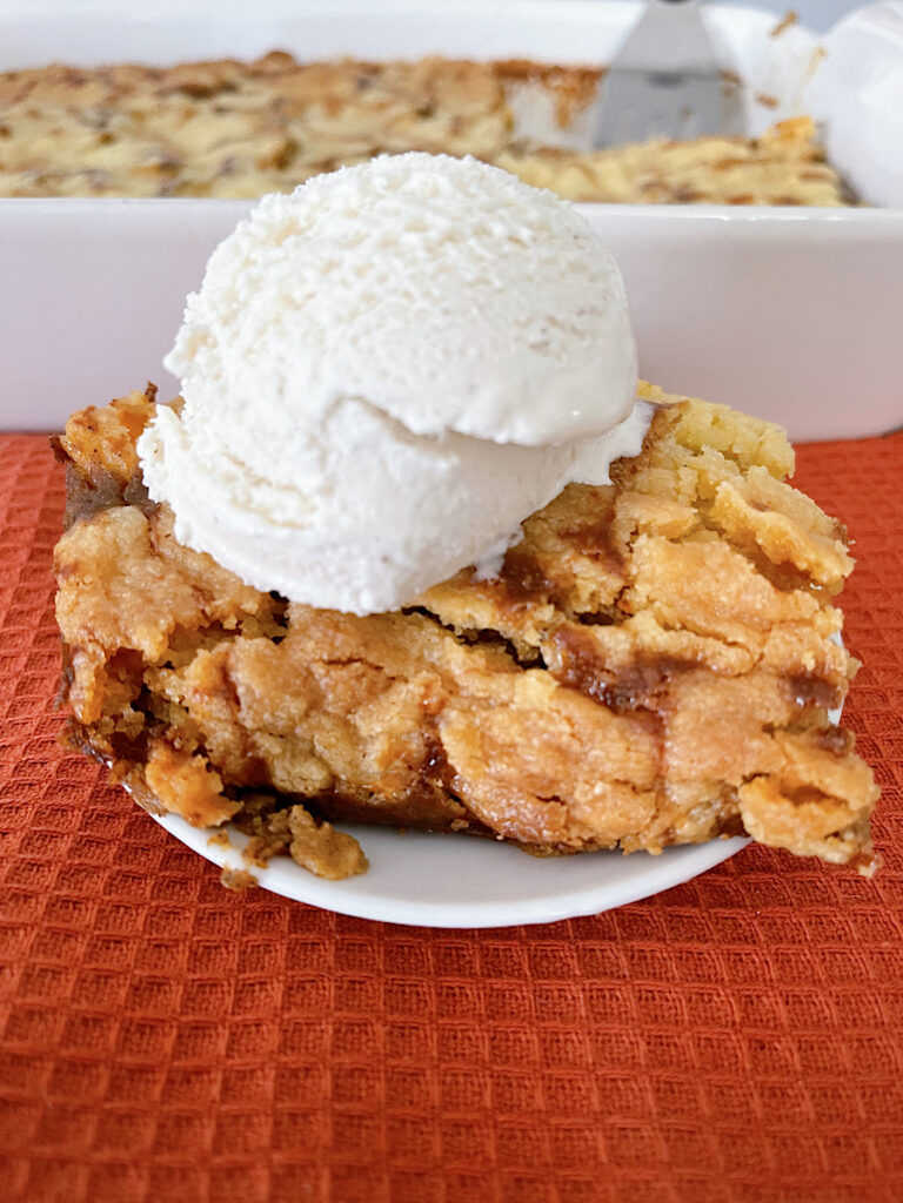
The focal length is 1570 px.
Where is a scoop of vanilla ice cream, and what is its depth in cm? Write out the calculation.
Location: (392, 382)
Edge pixels: (179, 518), (601, 244)
Apparent size = √((601 − 179)² + (518 − 244)²) = 503 px
Real size ≈ 6.5 cm
Depth = focal length × real size / apparent size = 1570 × 6.5 / 503 = 20.3 cm
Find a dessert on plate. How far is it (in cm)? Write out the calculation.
Location: (447, 551)
Edge pixels: (80, 412), (874, 786)
Apparent size = √((874 − 80)² + (786 − 412)²) = 878 px
Real size ≈ 11.5 cm
Depth = focal length × real size / apparent size = 1570 × 11.5 / 878 = 20.6 cm
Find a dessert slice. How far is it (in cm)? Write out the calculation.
Location: (489, 669)
Edge pixels: (67, 663), (850, 669)
Apparent size = √((850 − 67)² + (669 − 663)²) = 783 px
Real size ≈ 10.3 cm
Depth = focal length × real size / apparent size = 1570 × 10.3 / 783 = 20.7 cm
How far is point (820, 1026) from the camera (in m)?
0.205
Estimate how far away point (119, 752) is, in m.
0.207
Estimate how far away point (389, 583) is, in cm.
20.3
